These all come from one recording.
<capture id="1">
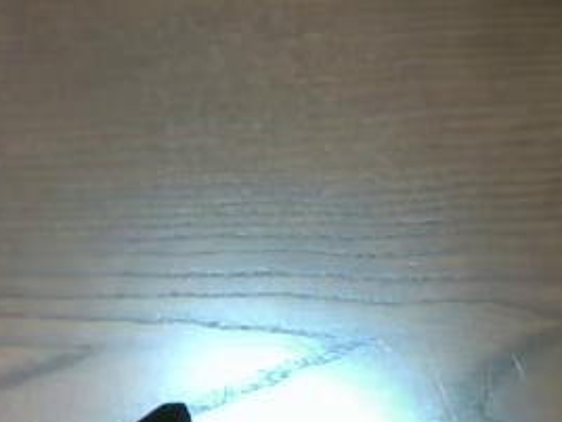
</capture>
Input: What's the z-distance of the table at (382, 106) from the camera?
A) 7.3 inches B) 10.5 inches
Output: B)
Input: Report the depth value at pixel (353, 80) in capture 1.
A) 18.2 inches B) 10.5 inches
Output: B)
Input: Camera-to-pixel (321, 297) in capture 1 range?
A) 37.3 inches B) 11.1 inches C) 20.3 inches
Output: B)
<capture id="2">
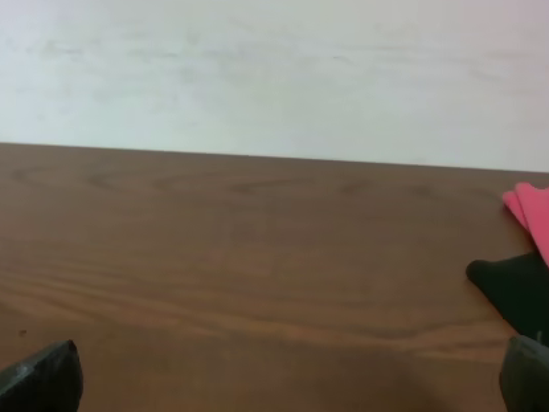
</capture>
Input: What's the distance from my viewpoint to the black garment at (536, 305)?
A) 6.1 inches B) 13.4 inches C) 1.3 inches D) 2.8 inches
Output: B)
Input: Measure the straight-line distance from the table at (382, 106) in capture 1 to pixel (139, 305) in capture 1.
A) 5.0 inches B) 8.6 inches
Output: A)
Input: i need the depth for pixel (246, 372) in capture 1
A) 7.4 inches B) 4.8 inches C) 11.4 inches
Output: C)
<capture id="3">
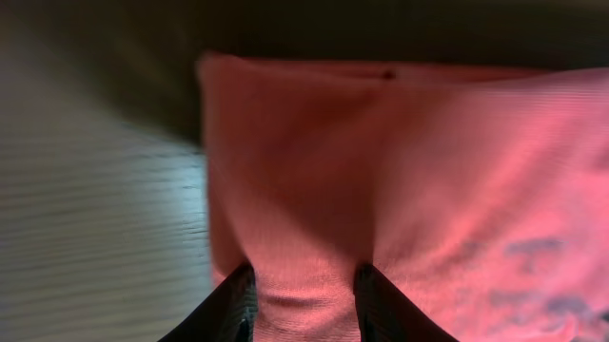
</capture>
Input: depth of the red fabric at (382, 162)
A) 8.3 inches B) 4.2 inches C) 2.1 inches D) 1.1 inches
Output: B)
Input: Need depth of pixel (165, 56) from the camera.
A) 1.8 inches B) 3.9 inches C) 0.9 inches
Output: B)
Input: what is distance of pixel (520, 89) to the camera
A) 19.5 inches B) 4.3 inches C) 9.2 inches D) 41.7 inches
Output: B)
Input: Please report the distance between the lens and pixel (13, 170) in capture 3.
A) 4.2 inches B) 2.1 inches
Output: A)
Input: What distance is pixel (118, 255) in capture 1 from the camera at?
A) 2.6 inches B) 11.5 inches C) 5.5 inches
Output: B)
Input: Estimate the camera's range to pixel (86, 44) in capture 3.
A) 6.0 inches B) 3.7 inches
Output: B)
